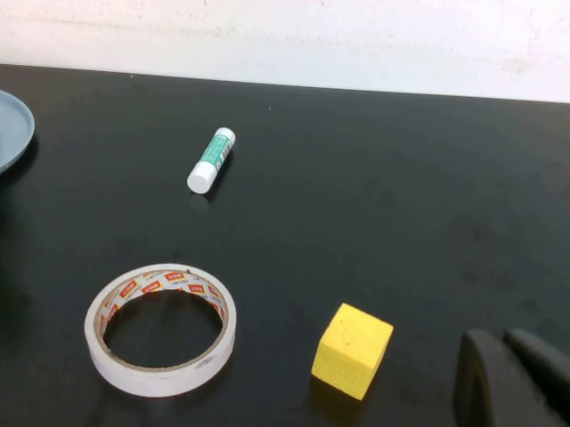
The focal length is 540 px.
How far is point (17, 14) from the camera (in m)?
0.60
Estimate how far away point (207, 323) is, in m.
0.37
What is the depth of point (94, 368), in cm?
33.4
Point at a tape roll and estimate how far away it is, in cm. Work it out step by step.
Pixel: (181, 378)
Edge pixels: (89, 348), (236, 311)
Size in the image = √((236 − 89)² + (348 − 311)²) = 152 px
Physical size ≈ 9.2 cm
Depth = focal length × physical size ÷ size in the image = 540 × 9.2 ÷ 152 = 32.7 cm
